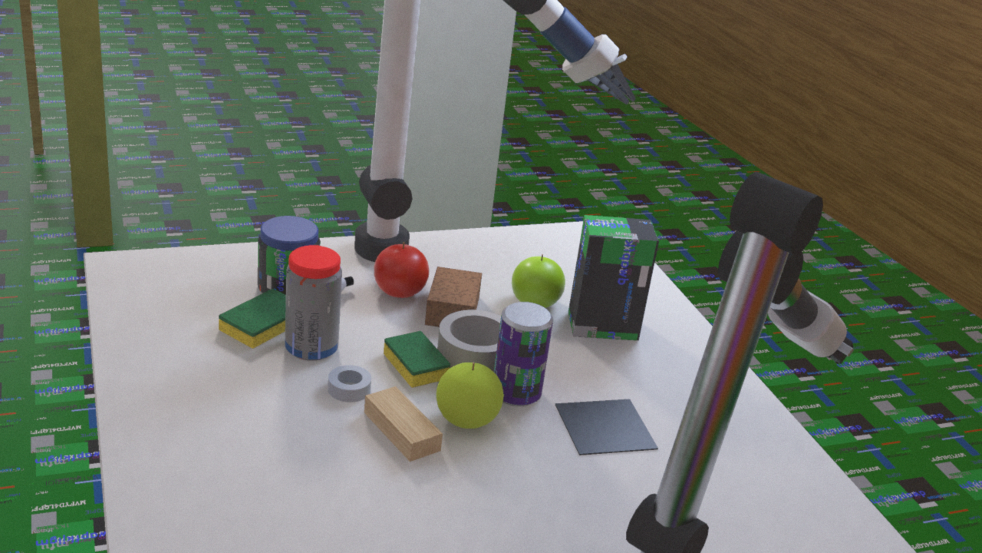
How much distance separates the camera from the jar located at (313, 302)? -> 1.46 meters
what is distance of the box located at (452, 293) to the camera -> 1.62 meters
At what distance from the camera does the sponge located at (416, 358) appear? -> 1.50 meters
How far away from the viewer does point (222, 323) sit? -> 1.54 meters
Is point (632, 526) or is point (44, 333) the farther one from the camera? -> Point (44, 333)
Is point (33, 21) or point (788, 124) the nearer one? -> Point (788, 124)
